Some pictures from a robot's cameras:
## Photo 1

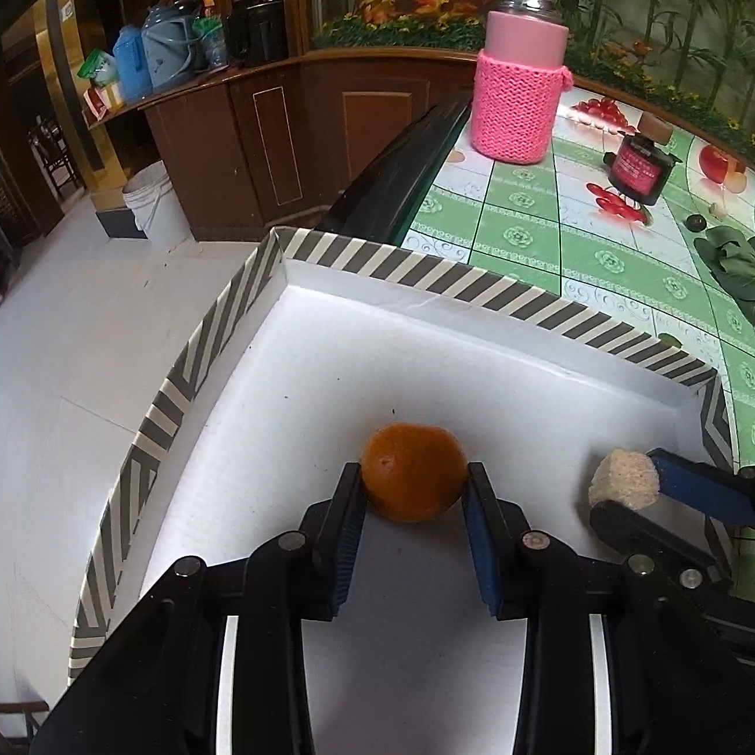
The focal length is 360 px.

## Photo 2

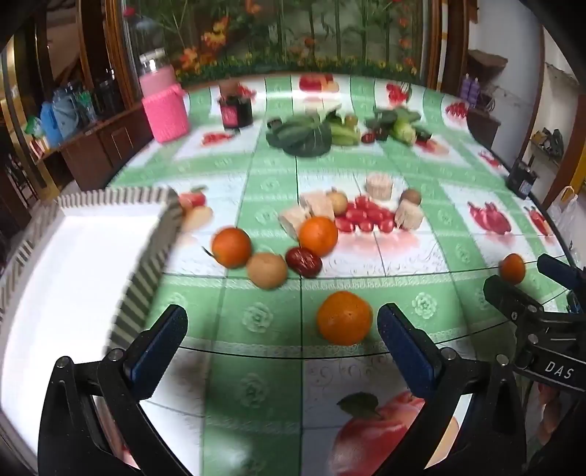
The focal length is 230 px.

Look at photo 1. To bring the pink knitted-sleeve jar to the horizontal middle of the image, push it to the left.
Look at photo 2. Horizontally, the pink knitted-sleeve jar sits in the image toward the left.
